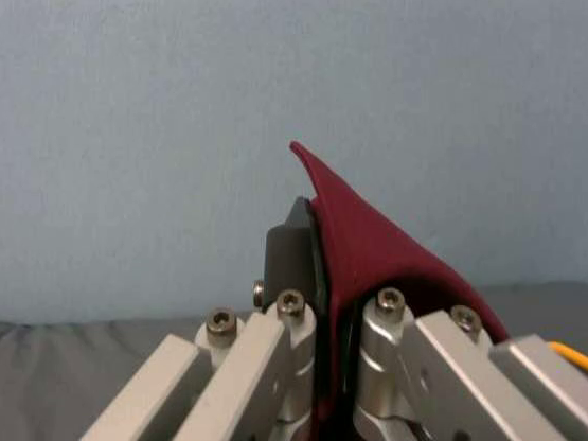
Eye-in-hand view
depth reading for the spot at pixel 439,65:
449 mm.
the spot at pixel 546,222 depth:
557 mm.
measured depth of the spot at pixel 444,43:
439 mm.
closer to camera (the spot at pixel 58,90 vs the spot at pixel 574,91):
The spot at pixel 58,90.
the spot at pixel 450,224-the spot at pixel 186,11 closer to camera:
The spot at pixel 186,11.
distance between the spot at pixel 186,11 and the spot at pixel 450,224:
437 mm.
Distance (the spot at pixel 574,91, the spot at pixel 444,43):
197 mm.
